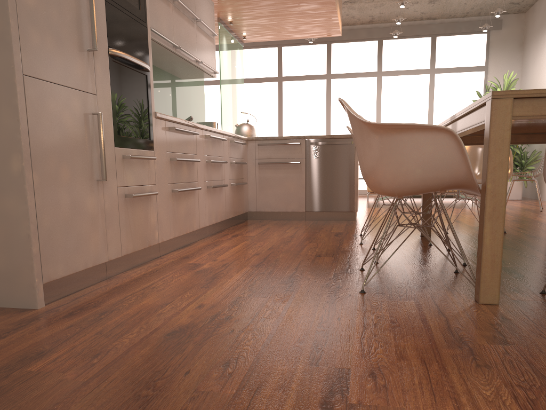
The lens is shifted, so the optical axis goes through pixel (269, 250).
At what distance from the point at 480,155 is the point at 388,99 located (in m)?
5.75

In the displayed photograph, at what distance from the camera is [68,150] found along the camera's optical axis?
2.04 meters

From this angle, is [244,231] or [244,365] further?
[244,231]

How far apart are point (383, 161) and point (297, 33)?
6.06 metres

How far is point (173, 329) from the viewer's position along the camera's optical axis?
5.29ft

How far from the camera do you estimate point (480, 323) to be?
1638 millimetres

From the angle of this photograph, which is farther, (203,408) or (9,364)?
(9,364)

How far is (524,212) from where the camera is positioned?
18.9ft

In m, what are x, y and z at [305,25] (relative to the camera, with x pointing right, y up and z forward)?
(0.53, 3.28, 6.85)

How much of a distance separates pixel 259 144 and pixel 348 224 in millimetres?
1304

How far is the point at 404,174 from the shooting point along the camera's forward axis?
1970 mm

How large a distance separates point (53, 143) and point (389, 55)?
8.87 m

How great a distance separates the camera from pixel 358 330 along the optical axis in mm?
1578

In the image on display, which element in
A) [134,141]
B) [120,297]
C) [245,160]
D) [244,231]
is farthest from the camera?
[245,160]

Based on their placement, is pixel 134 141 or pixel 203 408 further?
pixel 134 141

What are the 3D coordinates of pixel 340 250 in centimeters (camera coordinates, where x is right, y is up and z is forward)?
(48, 0, 316)

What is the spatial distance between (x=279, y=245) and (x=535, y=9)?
795cm

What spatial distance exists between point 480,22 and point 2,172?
9646 millimetres

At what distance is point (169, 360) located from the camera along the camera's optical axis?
4.42 feet

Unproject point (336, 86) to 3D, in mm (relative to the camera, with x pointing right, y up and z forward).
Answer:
(1377, 3381, 9712)

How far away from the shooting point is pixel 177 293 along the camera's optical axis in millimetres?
2089

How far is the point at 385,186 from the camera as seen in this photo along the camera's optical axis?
6.70 ft

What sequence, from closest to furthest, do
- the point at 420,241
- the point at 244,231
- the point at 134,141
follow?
the point at 134,141
the point at 420,241
the point at 244,231
